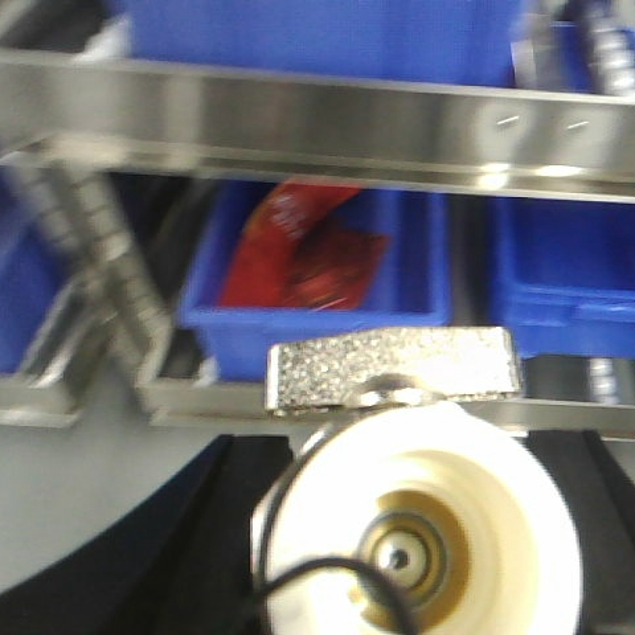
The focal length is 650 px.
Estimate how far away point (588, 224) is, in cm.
113.8
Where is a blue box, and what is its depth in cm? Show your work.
Pixel: (413, 40)
Edges: (132, 42), (509, 42)
Span in the image = 509 − 132 = 377 px
Actual span ≈ 30.8 cm
Distance from the camera = focal length × actual span ÷ span in the image = 650 × 30.8 ÷ 377 = 53.1 cm
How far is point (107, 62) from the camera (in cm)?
53.8
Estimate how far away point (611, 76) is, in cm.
64.7
